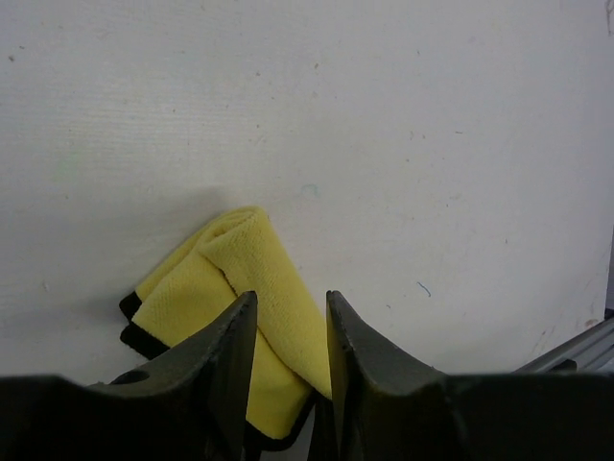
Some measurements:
How far forward of the tool tip is the yellow towel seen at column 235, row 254, along the tool axis? Answer in inches. Leave out the unit.
1.8
Operator question: is the yellow towel on the right of the gripper? Reply YES or NO.
NO
